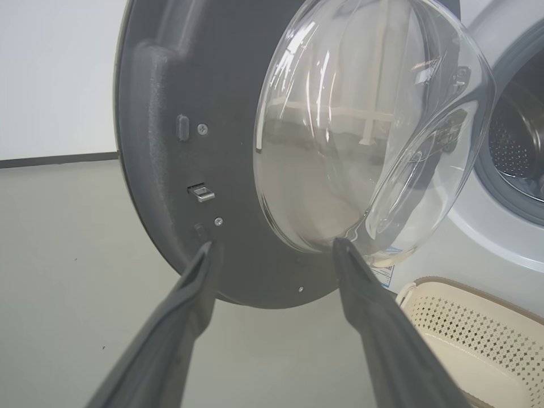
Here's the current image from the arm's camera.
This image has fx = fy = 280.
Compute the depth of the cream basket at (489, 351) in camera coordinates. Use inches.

It's about 20.1 inches away.

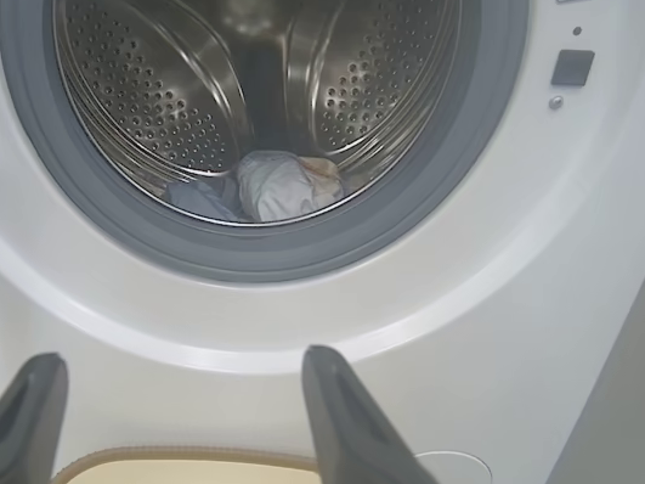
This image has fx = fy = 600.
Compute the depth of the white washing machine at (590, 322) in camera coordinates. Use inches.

It's about 18.9 inches away.

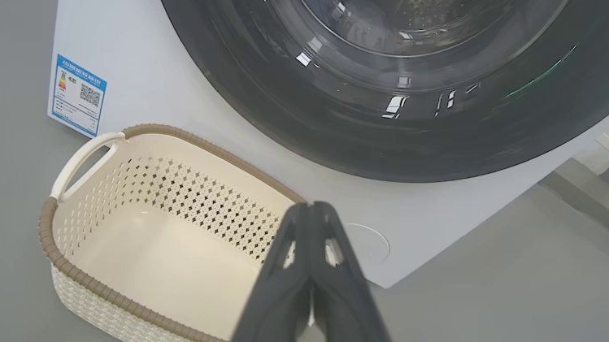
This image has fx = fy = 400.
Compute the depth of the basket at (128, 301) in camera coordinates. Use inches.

It's about 12.3 inches away.

